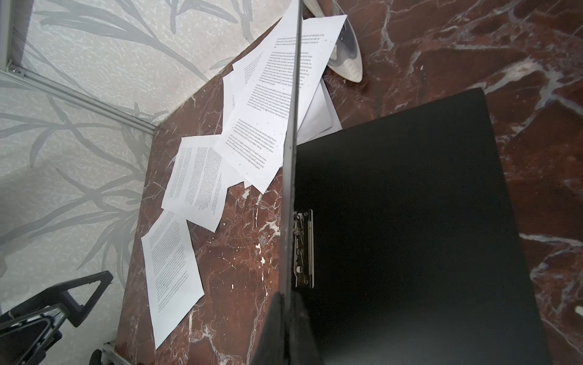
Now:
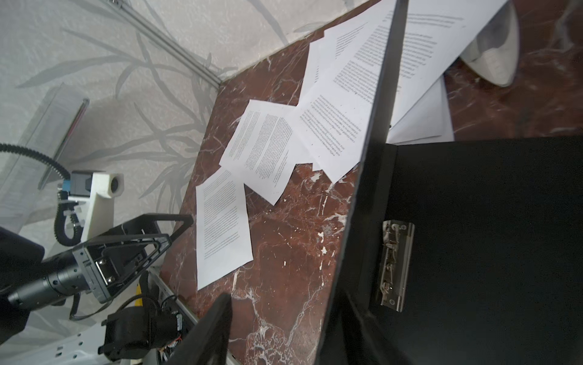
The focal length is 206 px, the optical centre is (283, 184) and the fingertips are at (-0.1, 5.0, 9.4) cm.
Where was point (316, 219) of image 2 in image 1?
[252, 233]
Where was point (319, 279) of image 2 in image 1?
[263, 290]
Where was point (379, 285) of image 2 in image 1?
[295, 271]
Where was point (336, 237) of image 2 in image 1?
[271, 244]
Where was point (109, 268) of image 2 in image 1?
out of view
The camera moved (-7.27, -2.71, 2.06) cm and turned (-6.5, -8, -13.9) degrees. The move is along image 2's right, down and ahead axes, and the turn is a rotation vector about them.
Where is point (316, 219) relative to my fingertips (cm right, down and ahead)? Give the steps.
Same point in image 1: (252, 233)
Lens distortion: small
With the camera's turn undone = (252, 233) rotated by (6.5, 8, 13.9) degrees = (273, 203)
Parallax in x = 273 - 316 = -43 px
Pixels from centre = 273 - 283 = -10 px
Depth = (focal length · move right - pixels from centre · move ahead) / parallax = (206 · (-7.27) - (-10) · 2.06) / (-43) = (-1497.62 - (-20.6)) / (-43) = -1477.02 / (-43) = 34.3 cm
Right of the camera ≈ 5.4 cm
Down from the camera ≈ 5.5 cm
Offset = (right, down, depth) - fingertips = (5.4, 5.5, 34.3) - (-0.1, 5.0, 9.4) = (5.5, 0.5, 24.9) cm
Is that point where the fingertips would close? no
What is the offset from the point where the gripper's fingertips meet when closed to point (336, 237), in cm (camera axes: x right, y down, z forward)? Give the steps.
Same point in image 1: (271, 244)
Lens distortion: small
With the camera's turn undone = (271, 244) rotated by (6.5, 8, 13.9) degrees = (289, 218)
Parallax in x = 289 - 336 = -47 px
Pixels from centre = 289 - 283 = 6 px
Depth = (focal length · move right - pixels from centre · move ahead) / parallax = (206 · (-7.27) - 6 · 2.06) / (-47) = (-1497.62 - 12.36) / (-47) = -1509.98 / (-47) = 32.1 cm
Right of the camera ≈ 8.3 cm
Down from the camera ≈ 7.8 cm
Offset = (right, down, depth) - fingertips = (8.3, 7.8, 32.1) - (-0.1, 5.0, 9.4) = (8.4, 2.8, 22.7) cm
Is that point where the fingertips would close? no
